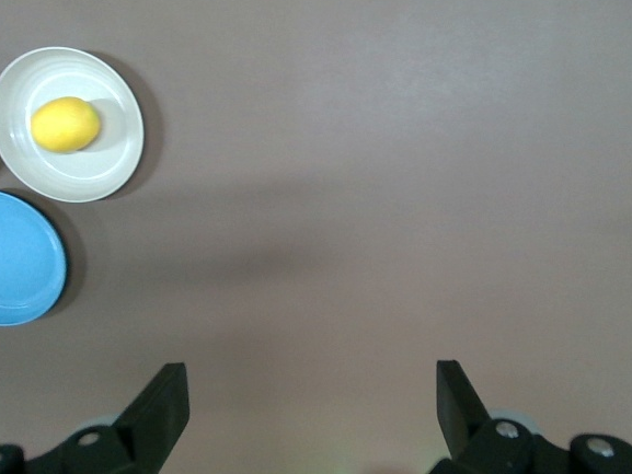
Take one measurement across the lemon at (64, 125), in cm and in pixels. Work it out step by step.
Real size ~ 6.3 cm
Opposite edges: (58, 98), (71, 150)
Size in the image = sqrt((71 - 58)**2 + (150 - 98)**2) = 54 px
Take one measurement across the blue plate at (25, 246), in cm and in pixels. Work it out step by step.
Real size ~ 16.8 cm
Opposite edges: (27, 204), (27, 322)
Size in the image = 322 - 204 = 118 px
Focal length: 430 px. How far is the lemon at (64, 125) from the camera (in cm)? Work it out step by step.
Depth = focal length * real size / size in the image = 430 * 6.3 / 54 = 50.2 cm
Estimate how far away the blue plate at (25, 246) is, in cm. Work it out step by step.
Depth = focal length * real size / size in the image = 430 * 16.8 / 118 = 61.2 cm
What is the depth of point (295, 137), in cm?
55.8
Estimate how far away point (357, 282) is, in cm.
59.2
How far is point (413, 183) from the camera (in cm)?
56.5
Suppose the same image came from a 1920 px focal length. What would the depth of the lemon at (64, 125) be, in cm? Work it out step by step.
Depth = focal length * real size / size in the image = 1920 * 6.3 / 54 = 224.0 cm
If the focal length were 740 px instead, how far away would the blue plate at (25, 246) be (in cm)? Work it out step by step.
Depth = focal length * real size / size in the image = 740 * 16.8 / 118 = 105.4 cm
